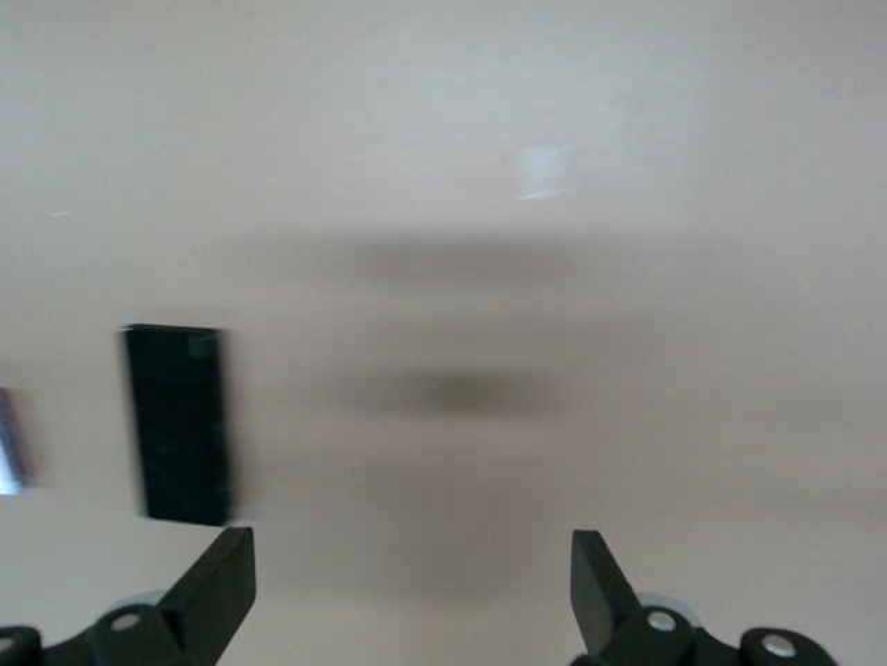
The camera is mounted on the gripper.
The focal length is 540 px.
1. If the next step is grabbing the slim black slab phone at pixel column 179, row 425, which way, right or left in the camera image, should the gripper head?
left
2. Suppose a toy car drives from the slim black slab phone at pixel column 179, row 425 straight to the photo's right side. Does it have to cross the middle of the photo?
yes
